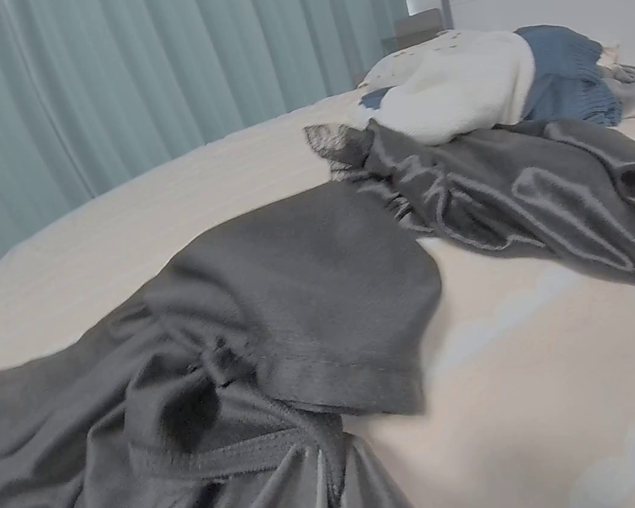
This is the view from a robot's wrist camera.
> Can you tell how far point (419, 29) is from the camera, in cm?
Around 116.3 centimetres
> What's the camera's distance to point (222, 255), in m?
Around 0.116 metres
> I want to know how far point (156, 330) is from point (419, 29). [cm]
Around 153.8 centimetres
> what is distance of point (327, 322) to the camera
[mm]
Around 98 millimetres
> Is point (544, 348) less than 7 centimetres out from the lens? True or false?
False
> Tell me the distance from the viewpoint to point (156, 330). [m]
Around 0.136 metres
